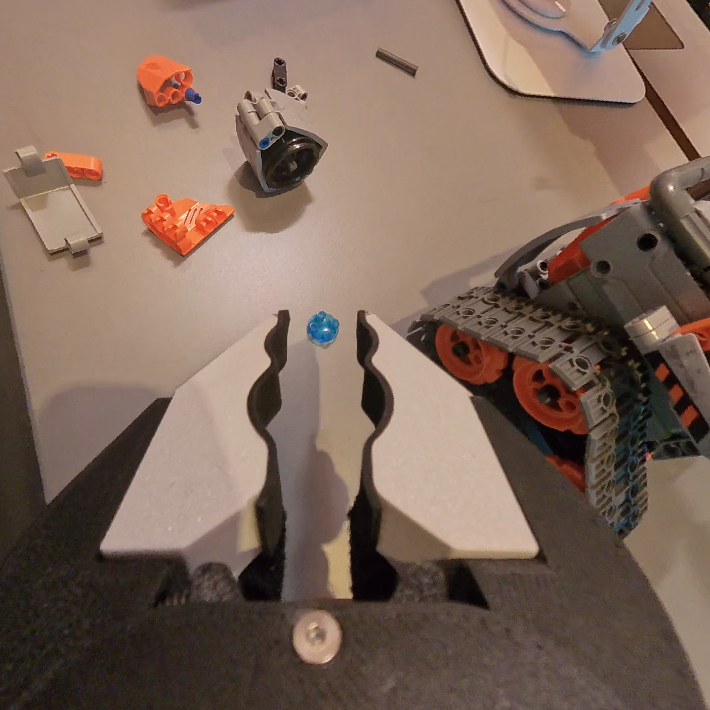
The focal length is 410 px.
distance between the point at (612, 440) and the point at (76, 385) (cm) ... 21
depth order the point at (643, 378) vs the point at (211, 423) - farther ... point at (643, 378)
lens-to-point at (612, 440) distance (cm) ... 15
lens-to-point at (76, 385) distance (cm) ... 16
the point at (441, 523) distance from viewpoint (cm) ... 7
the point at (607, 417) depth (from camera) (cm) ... 15
